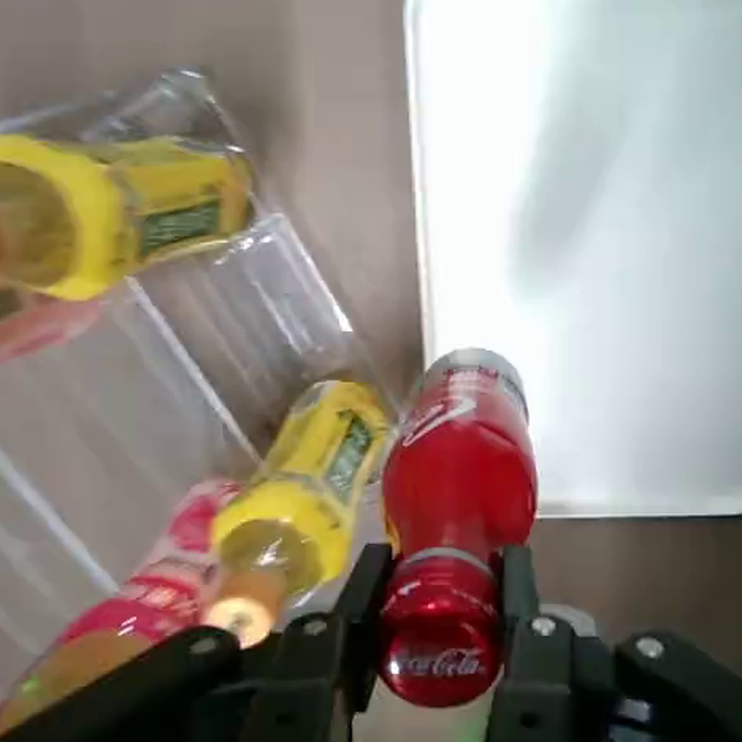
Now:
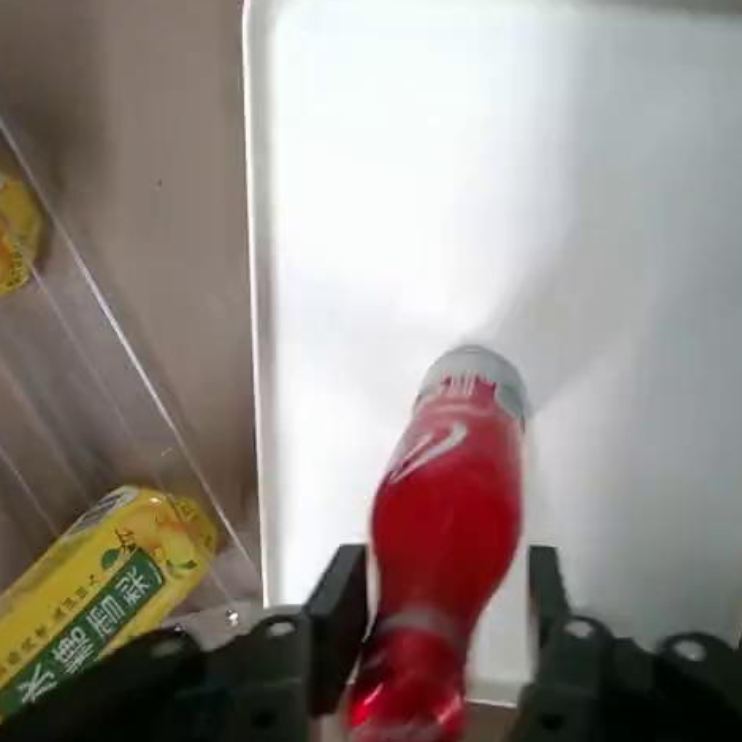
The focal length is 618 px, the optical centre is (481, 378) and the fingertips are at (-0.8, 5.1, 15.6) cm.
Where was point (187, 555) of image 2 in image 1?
[380, 421]
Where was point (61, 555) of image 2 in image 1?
[298, 426]
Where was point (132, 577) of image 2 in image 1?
[357, 432]
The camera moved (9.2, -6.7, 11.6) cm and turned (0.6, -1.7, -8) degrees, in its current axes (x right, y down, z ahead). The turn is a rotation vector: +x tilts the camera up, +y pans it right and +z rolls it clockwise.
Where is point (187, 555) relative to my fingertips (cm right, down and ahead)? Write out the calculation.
Same point in image 1: (380, 421)
Lens distortion: small
Without the rotation = (380, 421) rotated by (-0.6, 1.7, 8) degrees = (393, 414)
Parallax in x = 393 − 187 = 206 px
Pixels from centre = 393 − 481 = -88 px
Depth = (focal length × move right − pixels from centre × move ahead) / parallax = (618 × 9.2 − (-88) × 11.6) / 206 = (5685.6 − (-1020.8)) / 206 = 6706.4 / 206 = 32.6 cm
Right of the camera ≈ -15.7 cm
Down from the camera ≈ 9.5 cm
From the fingertips = (right, down, depth) − fingertips = (-15.7, 9.5, 32.6) − (-0.8, 5.1, 15.6) = (-14.9, 4.4, 17.0) cm
Between the fingers? no
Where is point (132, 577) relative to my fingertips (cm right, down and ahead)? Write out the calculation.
Same point in image 1: (357, 432)
Lens distortion: small
Without the rotation = (357, 432) rotated by (-0.6, 1.7, 8) degrees = (369, 422)
Parallax in x = 369 − 132 = 237 px
Pixels from centre = 369 − 481 = -112 px
Depth = (focal length × move right − pixels from centre × move ahead) / parallax = (618 × 9.2 − (-112) × 11.6) / 237 = (5685.6 − (-1299.2)) / 237 = 6984.8 / 237 = 29.5 cm
Right of the camera ≈ -16.9 cm
Down from the camera ≈ 9.7 cm
From the fingertips = (right, down, depth) − fingertips = (-16.9, 9.7, 29.5) − (-0.8, 5.1, 15.6) = (-16.1, 4.6, 13.9) cm
Between the fingers? no
